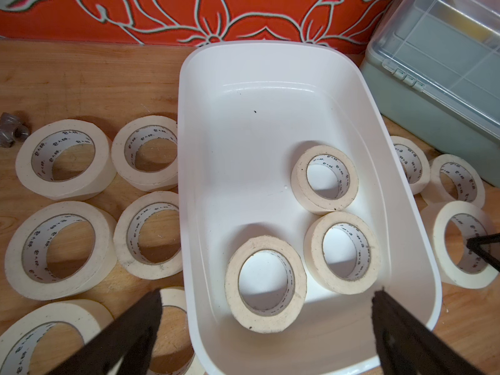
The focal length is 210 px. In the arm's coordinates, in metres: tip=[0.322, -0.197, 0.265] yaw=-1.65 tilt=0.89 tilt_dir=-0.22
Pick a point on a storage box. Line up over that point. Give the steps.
Storage box: at (252, 130)
Spot straight below the gripper: (236, 285)
Gap right in the image ≈ 0.021 m
Gap up in the image ≈ 0.256 m
Image right, in the arm's axes = (cos(yaw), sin(yaw)) = (cos(-1.65), sin(-1.65)) = (-0.079, -0.997)
Image up, in the arm's axes = (-sin(yaw), cos(yaw)) = (0.997, -0.079)
Move = gap right * image right + gap up * image up = 0.021 * (-0.079, -0.997) + 0.256 * (0.997, -0.079) = (0.254, -0.041) m
Goal = tip + move = (0.322, -0.197) + (0.254, -0.041) = (0.576, -0.238) m
Distance to move = sqrt(0.254^2 + (-0.041)^2) = 0.257 m
Lined up before the move (within 0.02 m)? 0.257 >= 0.02, so no
